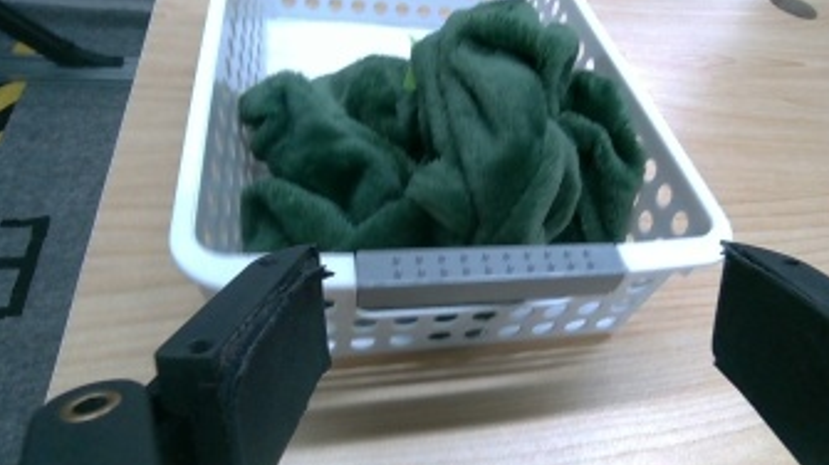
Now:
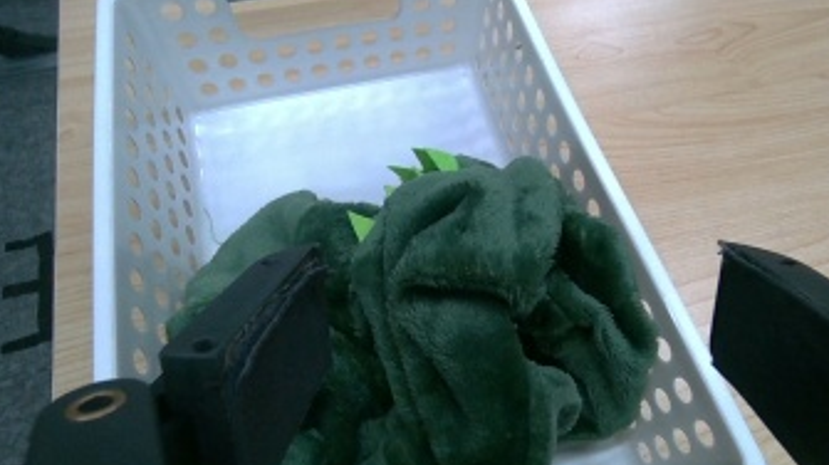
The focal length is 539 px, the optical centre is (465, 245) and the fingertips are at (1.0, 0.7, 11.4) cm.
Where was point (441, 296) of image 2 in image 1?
[488, 51]
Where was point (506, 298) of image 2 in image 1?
[538, 54]
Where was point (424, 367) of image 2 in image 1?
[465, 95]
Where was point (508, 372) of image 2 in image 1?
[532, 103]
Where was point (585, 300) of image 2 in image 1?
[589, 123]
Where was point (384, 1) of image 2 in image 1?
out of view
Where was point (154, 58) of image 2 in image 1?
out of view
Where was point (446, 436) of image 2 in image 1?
[476, 145]
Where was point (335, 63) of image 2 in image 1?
[394, 3]
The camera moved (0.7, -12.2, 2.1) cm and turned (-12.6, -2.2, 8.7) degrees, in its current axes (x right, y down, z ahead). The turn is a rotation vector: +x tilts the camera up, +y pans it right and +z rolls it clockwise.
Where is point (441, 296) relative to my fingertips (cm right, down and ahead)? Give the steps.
In image 1: (488, 51)
Lens distortion: small
Without the rotation = (488, 51) rotated by (12.6, 2.2, -8.7) degrees = (470, -100)
Parallax in y = -100 − 296 = -396 px
Pixels from centre = -100 − 245 = -345 px
Depth = (focal length × move down − pixels from centre × move ahead) / parallax = (539 × (-12.2) − (-345) × 2.1) / (-396) = (-6575.8 − (-724.5)) / (-396) = -5851.3 / (-396) = 14.8 cm
Right of the camera = (x − centre x) × depth / focal length = (441 − 465) × 14.8 / 539 = -0.7 cm
Down from the camera = (y − centre y) × depth / focal length = (296 − 245) × 14.8 / 539 = 1.4 cm
Offset = (right, down, depth) − fingertips = (-0.7, 1.4, 14.8) − (1.0, 0.7, 11.4) = (-1.7, 0.7, 3.4) cm
Between the fingers? no
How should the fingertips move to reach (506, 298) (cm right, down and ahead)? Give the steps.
In image 1: (538, 54)
Lens distortion: small
Without the rotation = (538, 54) rotated by (12.6, 2.2, -8.7) degrees = (526, -107)
Parallax in y = -107 − 298 = -405 px
Pixels from centre = -107 − 245 = -352 px
Depth = (focal length × move down − pixels from centre × move ahead) / parallax = (539 × (-12.2) − (-352) × 2.1) / (-405) = (-6575.8 − (-739.2)) / (-405) = -5836.6 / (-405) = 14.4 cm
Right of the camera = (x − centre x) × depth / focal length = (506 − 465) × 14.4 / 539 = 1.1 cm
Down from the camera = (y − centre y) × depth / focal length = (298 − 245) × 14.4 / 539 = 1.4 cm
Offset = (right, down, depth) − fingertips = (1.1, 1.4, 14.4) − (1.0, 0.7, 11.4) = (0.1, 0.7, 3.0) cm
Between the fingers? no
